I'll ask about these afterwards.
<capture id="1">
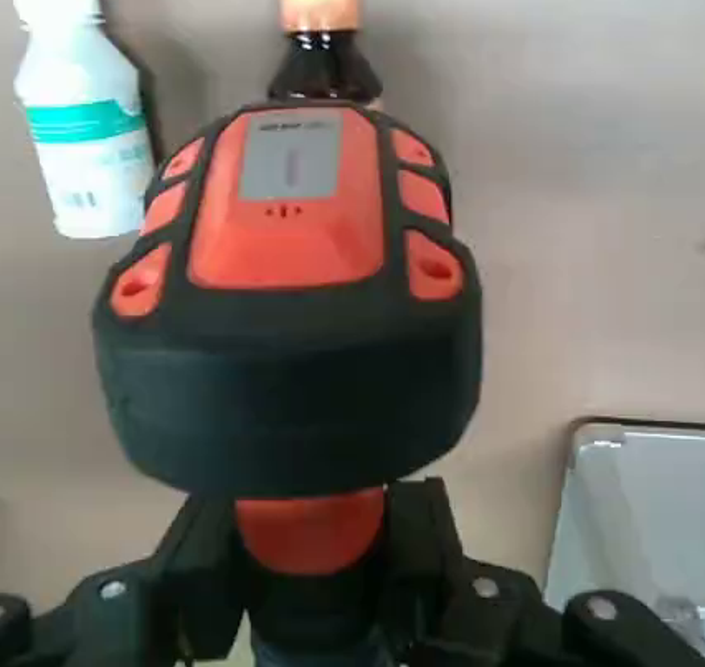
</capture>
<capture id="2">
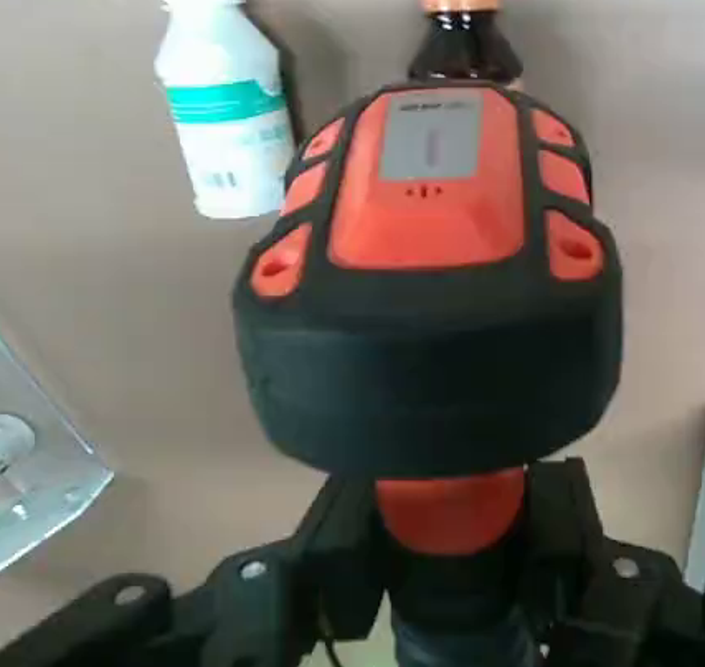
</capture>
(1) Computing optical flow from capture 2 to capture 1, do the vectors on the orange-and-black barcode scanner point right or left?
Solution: Left.
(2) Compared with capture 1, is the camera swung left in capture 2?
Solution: Yes.
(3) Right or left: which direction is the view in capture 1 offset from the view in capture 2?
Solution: Right.
